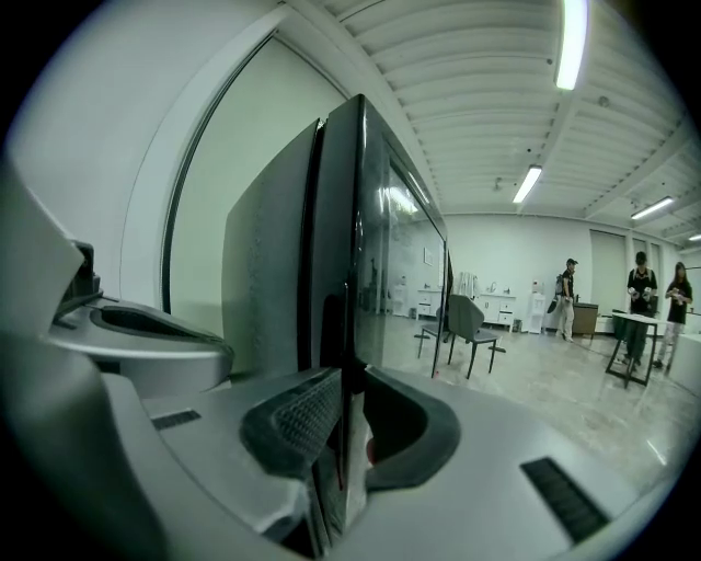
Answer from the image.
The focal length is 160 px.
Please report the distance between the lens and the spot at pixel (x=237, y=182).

570 mm

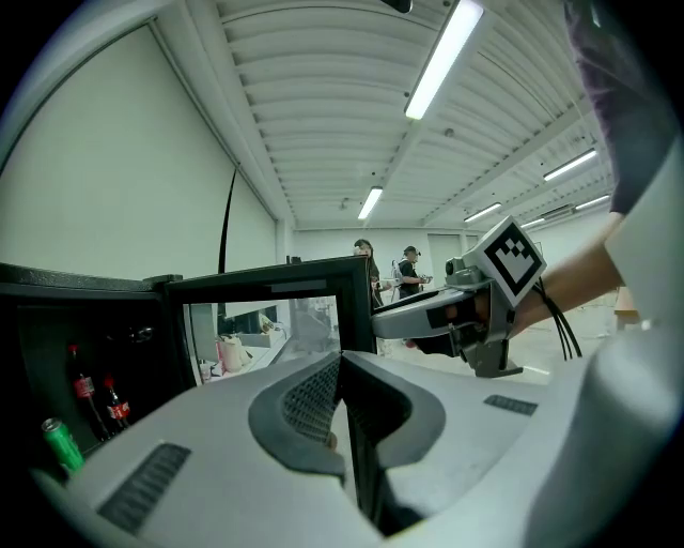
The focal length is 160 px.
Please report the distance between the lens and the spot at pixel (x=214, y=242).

1336 mm

